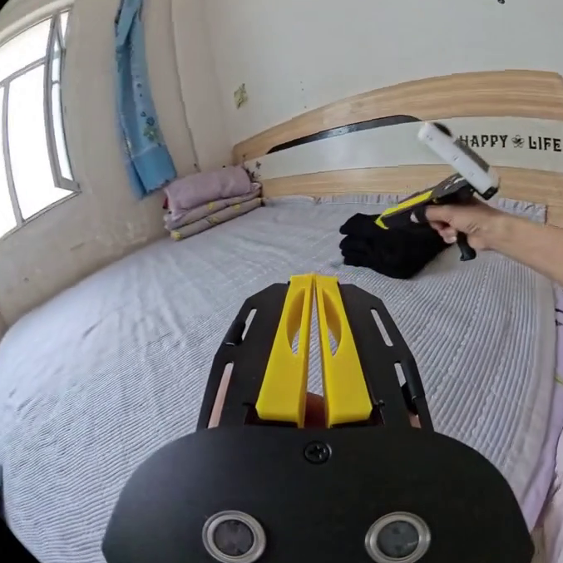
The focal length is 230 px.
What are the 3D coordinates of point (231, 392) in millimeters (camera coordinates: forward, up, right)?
(70, -35, -17)

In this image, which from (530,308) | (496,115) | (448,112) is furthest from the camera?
(448,112)

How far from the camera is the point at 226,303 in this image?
1.898 feet

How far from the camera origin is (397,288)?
428 mm

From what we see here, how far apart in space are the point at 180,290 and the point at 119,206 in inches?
49.34

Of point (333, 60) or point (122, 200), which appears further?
point (122, 200)

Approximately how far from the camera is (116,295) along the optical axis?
877 mm

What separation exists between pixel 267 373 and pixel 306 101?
1.254 meters

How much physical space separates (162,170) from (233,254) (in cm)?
106.2

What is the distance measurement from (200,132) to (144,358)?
1.701 metres

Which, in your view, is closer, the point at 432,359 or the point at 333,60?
the point at 432,359

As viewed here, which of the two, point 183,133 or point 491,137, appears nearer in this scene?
point 491,137

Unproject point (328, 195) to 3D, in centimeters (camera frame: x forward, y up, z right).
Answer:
(104.8, 40.7, 21.6)

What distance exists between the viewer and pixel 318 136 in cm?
95.8

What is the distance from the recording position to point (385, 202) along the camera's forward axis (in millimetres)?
822

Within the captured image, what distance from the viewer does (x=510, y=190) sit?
0.449 meters

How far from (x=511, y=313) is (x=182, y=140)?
6.599 feet

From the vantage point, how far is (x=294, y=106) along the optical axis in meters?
1.010

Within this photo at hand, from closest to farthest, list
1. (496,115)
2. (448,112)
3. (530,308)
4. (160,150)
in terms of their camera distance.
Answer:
(530,308), (496,115), (448,112), (160,150)

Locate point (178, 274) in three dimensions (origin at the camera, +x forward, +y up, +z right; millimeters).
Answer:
(867, 25, -398)

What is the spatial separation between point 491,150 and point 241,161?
5.177ft

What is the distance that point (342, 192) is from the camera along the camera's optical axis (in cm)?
99.0

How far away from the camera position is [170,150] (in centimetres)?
149.1
